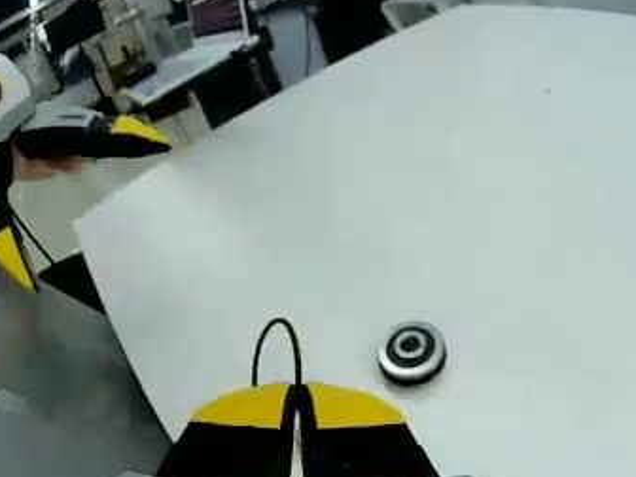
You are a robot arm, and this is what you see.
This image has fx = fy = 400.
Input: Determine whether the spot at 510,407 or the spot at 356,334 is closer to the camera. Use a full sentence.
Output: Of the spot at 510,407 and the spot at 356,334, nearest the camera position is the spot at 510,407.
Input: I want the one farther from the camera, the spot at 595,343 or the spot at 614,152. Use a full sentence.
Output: In this photo, of the spot at 595,343 and the spot at 614,152, the more distant one is the spot at 614,152.
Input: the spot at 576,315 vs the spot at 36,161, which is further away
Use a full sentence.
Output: Between the spot at 576,315 and the spot at 36,161, the one lying at greater depth is the spot at 36,161.
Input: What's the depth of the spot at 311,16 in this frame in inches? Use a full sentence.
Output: The camera is separated from the spot at 311,16 by 77.1 in.
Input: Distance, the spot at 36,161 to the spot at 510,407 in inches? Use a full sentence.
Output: A string stretched from the spot at 36,161 to the spot at 510,407 would measure 15.5 in.
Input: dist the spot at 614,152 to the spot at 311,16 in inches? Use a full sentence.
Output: Measured point to point, the spot at 614,152 and the spot at 311,16 are 79.1 in apart.
